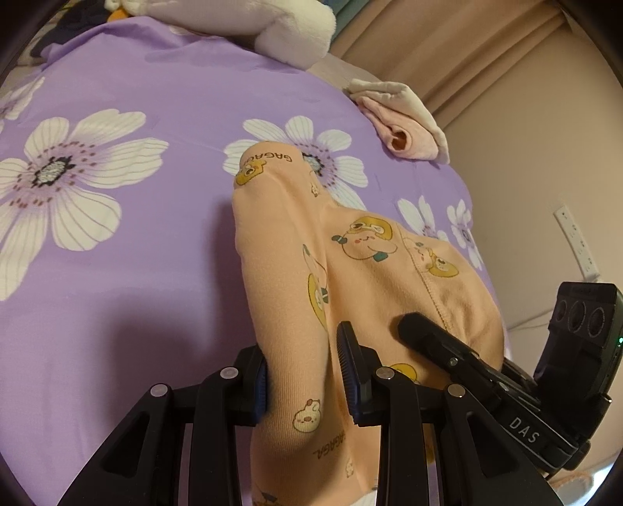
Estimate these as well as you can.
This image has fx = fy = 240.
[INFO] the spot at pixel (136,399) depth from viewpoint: 101 millimeters
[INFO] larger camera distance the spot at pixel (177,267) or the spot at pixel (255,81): the spot at pixel (255,81)
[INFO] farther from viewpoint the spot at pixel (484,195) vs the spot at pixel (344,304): the spot at pixel (484,195)
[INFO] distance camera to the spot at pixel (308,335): 95 millimeters
